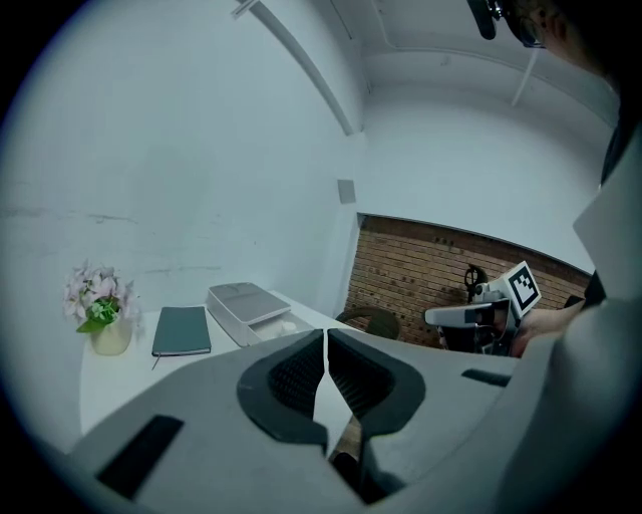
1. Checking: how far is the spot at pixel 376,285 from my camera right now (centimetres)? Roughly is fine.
~140 cm
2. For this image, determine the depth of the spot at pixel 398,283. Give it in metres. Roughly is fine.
~1.30 m
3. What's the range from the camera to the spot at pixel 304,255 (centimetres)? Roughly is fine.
~104 cm
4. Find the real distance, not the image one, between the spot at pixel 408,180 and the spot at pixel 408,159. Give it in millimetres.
~217 mm
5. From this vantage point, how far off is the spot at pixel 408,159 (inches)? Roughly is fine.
~43 in
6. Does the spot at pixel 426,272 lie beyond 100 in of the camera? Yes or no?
no
